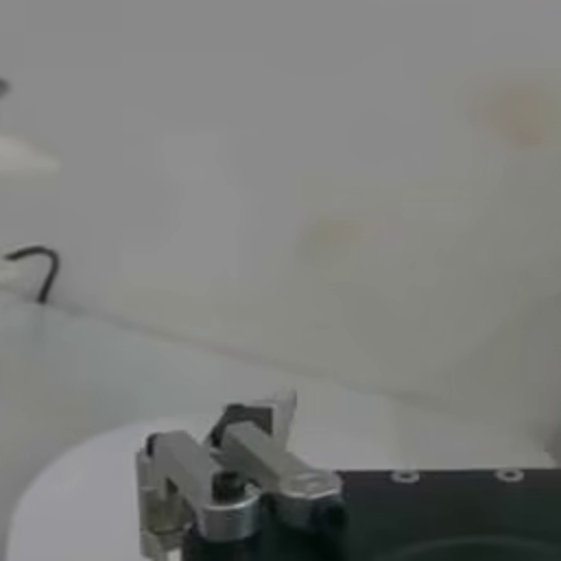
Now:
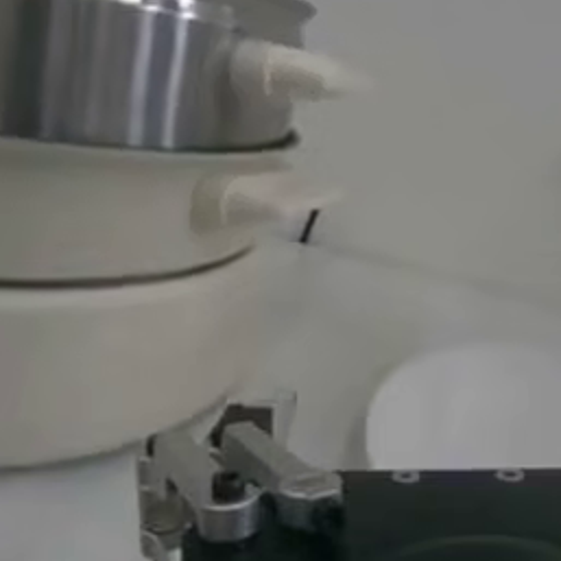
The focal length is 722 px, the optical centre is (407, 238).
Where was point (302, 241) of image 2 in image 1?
[39, 300]
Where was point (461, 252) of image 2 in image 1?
[204, 318]
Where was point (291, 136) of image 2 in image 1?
out of view
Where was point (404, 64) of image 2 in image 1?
[159, 132]
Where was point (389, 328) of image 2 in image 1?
[104, 396]
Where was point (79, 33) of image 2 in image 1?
out of view
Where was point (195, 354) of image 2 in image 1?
out of view
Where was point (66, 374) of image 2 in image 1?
out of view
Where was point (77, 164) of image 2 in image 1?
out of view
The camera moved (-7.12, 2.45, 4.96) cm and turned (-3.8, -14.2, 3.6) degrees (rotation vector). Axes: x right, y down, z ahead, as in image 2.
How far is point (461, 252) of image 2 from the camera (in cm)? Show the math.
In image 1: (204, 318)
Lens distortion: small
Without the rotation = (204, 318) rotated by (3.8, 14.2, -3.6) degrees = (392, 274)
Disparity in x = 392 − 461 = -69 px
Pixels from centre = 392 − 407 = -15 px
Depth = (focal length × move right − pixels from centre × move ahead) / disparity = (722 × (-7.12) − (-15) × 4.96) / (-69) = (-5140.64 − (-74.4)) / (-69) = -5066.24 / (-69) = 73.4 cm
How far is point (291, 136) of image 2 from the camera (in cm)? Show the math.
In image 1: out of view, so can't triangulate
Depth by eye ≈ 39.4 cm
